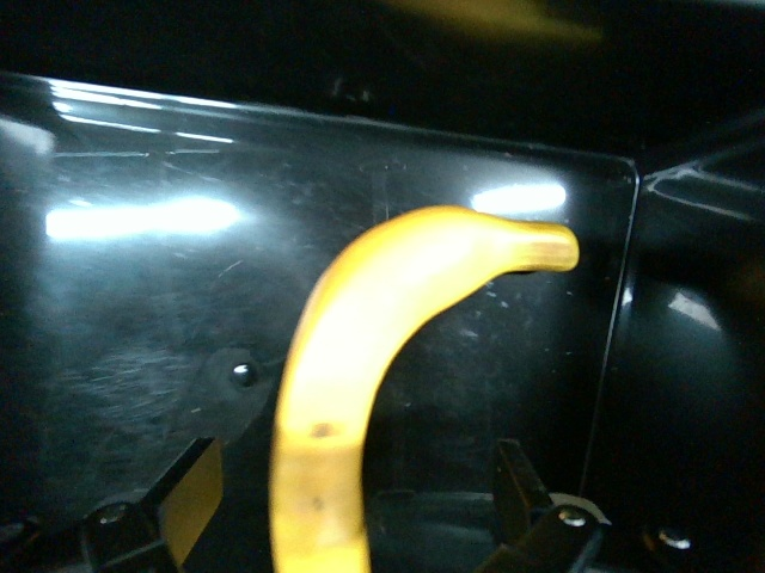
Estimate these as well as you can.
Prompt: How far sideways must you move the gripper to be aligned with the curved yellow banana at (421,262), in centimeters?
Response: right by 2.2 cm

